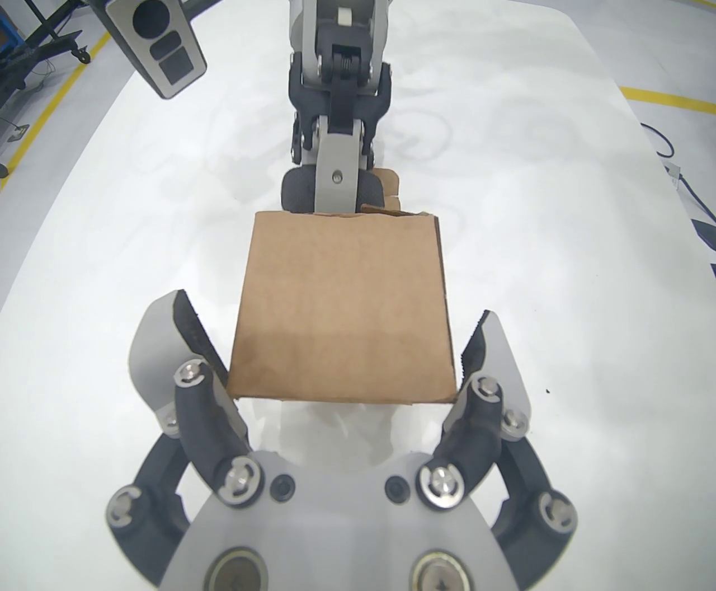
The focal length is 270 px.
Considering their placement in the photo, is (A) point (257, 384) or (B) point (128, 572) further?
(B) point (128, 572)

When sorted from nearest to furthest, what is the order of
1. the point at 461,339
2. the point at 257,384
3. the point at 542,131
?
1. the point at 257,384
2. the point at 461,339
3. the point at 542,131

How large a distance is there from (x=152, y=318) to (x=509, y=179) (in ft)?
0.90

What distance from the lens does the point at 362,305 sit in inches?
4.03

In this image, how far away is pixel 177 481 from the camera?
76mm

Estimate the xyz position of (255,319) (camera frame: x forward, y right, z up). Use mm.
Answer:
(103, -33, -7)

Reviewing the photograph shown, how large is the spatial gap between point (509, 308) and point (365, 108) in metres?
0.15

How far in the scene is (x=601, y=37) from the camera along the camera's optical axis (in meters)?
1.31

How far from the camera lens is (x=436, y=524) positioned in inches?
2.00

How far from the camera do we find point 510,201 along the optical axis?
217mm

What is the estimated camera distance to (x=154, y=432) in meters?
0.16

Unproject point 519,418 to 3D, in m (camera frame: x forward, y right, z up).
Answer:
(0.080, 0.055, -0.036)

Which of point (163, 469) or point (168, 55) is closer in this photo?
point (163, 469)

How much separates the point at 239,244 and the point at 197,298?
5.0cm

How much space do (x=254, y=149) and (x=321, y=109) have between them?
0.16 meters

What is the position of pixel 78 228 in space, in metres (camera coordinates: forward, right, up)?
(0.220, -0.231, 0.063)

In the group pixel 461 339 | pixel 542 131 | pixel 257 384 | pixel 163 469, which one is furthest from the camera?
pixel 542 131

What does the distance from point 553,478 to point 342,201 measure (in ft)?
0.63

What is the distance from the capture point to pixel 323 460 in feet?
0.49

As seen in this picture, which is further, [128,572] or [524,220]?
[524,220]

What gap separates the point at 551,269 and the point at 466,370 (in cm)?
14.9

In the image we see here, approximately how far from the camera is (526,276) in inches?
7.54

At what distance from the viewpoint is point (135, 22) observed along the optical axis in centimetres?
10.0
